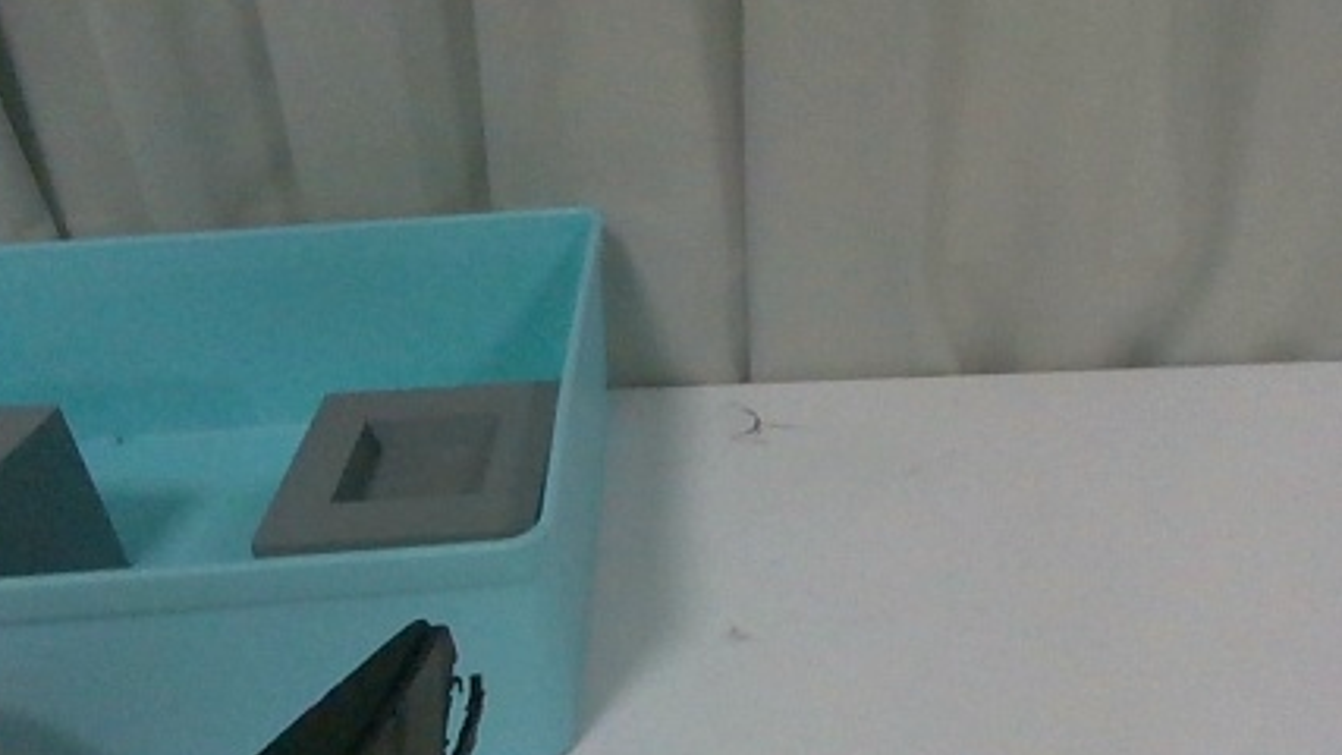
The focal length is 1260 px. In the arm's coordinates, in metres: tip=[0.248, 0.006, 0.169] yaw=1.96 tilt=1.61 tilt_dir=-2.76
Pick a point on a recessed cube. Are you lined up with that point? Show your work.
Recessed cube: at (400, 464)
Going straight down, the gripper lands: below the image
Gap right in the image ≈ -0.160 m
Gap up in the image ≈ 0.298 m
Image right, in the arm's axes = (cos(yaw), sin(yaw)) = (cos(1.96), sin(1.96)) = (-0.379, 0.925)
Image up, in the arm's axes = (-sin(yaw), cos(yaw)) = (-0.925, -0.379)
Move = gap right · image right + gap up · image up = -0.160 · (-0.379, 0.925) + 0.298 · (-0.925, -0.379) = (-0.215, -0.261) m
Target = tip + move = (0.248, 0.006) + (-0.215, -0.261) = (0.033, -0.255) m
Length of the move = √((-0.215)² + (-0.261)²) = 0.338 m
Lined up (within 0.02 m)? 0.338 ≥ 0.02, so no
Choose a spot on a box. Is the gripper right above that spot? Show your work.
Box: at (111, 684)
Going straight down, the gripper lands: below the image
Gap right in the image ≈ -0.226 m
Gap up in the image ≈ 0.208 m
Image right, in the arm's axes = (cos(yaw), sin(yaw)) = (cos(1.96), sin(1.96)) = (-0.379, 0.925)
Image up, in the arm's axes = (-sin(yaw), cos(yaw)) = (-0.925, -0.379)
Move = gap right · image right + gap up · image up = -0.226 · (-0.379, 0.925) + 0.208 · (-0.925, -0.379) = (-0.107, -0.288) m
Target = tip + move = (0.248, 0.006) + (-0.107, -0.288) = (0.141, -0.282) m
Length of the move = √((-0.107)² + (-0.288)²) = 0.307 m
Lined up (within 0.02 m)? 0.307 ≥ 0.02, so no
